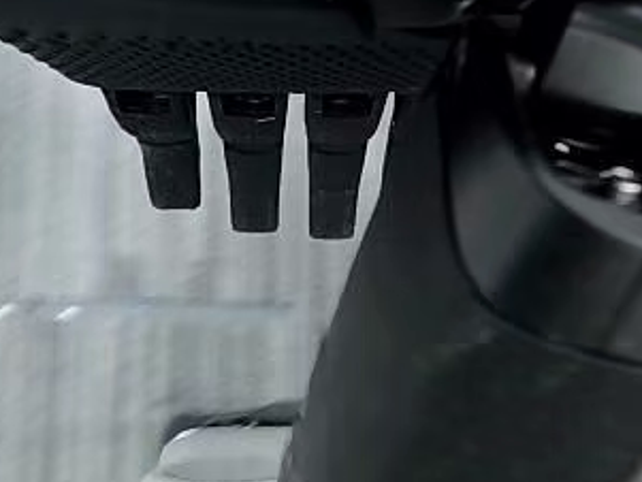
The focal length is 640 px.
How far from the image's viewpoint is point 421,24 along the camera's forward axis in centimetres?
6.2

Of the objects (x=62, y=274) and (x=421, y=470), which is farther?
(x=62, y=274)

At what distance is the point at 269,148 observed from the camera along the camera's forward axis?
15.6 centimetres

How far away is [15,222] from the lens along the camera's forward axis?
576 millimetres

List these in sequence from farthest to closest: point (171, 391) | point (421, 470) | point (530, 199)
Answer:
point (171, 391) > point (421, 470) > point (530, 199)

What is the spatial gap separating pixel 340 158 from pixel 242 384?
1.512 feet

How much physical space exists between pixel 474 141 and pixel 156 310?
55.2 centimetres

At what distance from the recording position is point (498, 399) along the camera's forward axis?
0.209 ft

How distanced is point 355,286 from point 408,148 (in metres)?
0.018

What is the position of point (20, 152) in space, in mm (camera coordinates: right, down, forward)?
(-276, -81, 585)

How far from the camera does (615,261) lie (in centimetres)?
5.3

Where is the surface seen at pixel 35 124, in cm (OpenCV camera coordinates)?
(-26.5, -10.8, 59.0)

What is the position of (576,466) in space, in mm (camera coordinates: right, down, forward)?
(25, 22, 67)

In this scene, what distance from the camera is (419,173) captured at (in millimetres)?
65

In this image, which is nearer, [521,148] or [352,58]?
[521,148]

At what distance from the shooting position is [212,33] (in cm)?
6.5

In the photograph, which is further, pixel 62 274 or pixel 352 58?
pixel 62 274

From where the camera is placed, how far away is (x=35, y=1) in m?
0.057

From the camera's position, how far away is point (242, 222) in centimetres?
19.9

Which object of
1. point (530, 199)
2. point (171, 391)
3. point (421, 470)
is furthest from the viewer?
point (171, 391)

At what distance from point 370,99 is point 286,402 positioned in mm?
497

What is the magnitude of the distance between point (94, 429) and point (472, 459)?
0.552 metres
